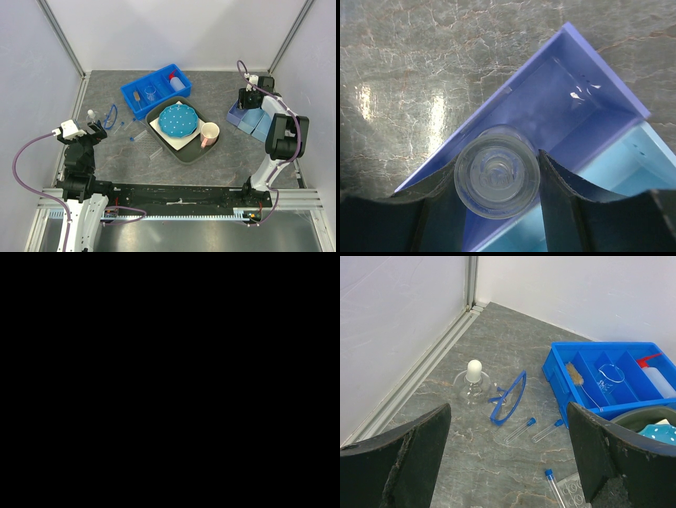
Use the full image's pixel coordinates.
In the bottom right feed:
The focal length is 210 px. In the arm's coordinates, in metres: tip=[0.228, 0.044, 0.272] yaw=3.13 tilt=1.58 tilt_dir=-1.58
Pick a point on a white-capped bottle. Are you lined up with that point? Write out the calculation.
White-capped bottle: pixel (474, 382)
Spot straight below the gripper: (478, 491)
Error right in the image ≈ -0.030 m
Error up in the image ≈ 0.184 m
Image right, in the arm's axes = (cos(yaw), sin(yaw)) = (cos(3.13), sin(3.13)) = (-1.000, 0.012)
Image up, in the arm's axes = (-sin(yaw), cos(yaw)) = (-0.012, -1.000)
Move = error right * image right + error up * image up = -0.030 * (-1.000, 0.012) + 0.184 * (-0.012, -1.000) = (0.028, -0.184) m
Target = tip + move = (0.228, 0.044) + (0.028, -0.184) = (0.256, -0.140) m
Length of the move = sqrt(0.028^2 + (-0.184)^2) = 0.186 m
Lined up (within 0.02 m)? 0.186 >= 0.02, so no
